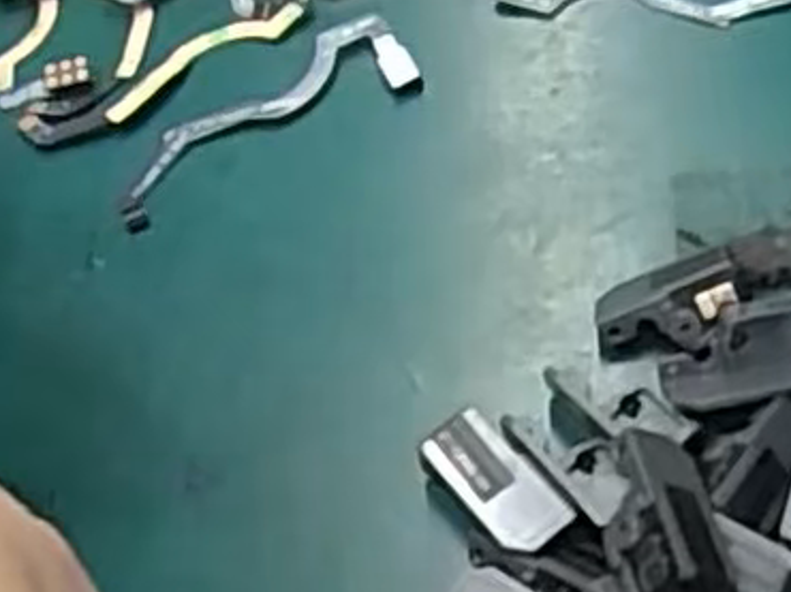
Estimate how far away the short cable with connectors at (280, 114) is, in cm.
22.8
